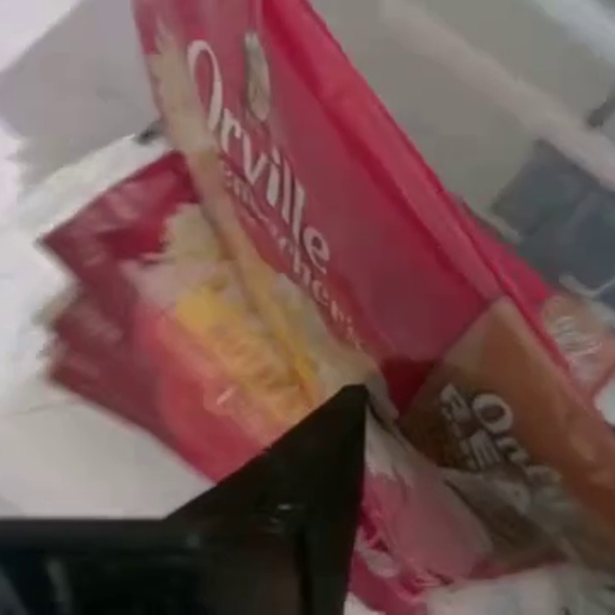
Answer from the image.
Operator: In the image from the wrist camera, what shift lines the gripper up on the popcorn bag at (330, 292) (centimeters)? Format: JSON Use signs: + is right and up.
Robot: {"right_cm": -2.0, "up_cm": 2.5}
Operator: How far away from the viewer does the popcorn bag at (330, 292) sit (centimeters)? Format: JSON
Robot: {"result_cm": 9.7}
